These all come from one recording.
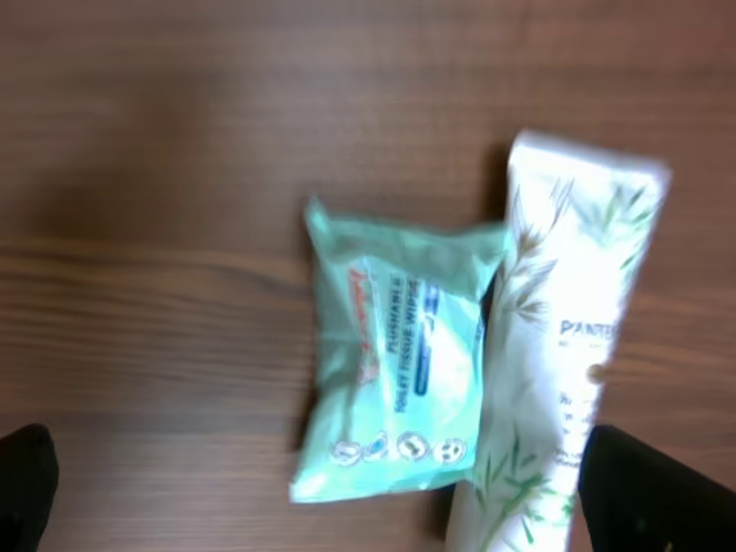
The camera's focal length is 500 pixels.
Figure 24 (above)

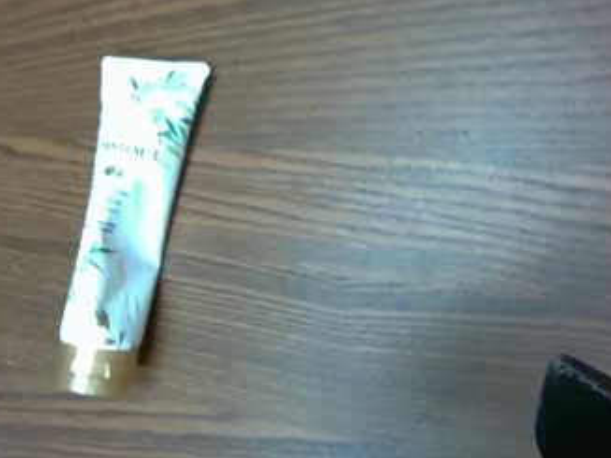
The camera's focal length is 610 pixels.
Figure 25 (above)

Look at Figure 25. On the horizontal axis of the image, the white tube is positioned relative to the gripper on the left.
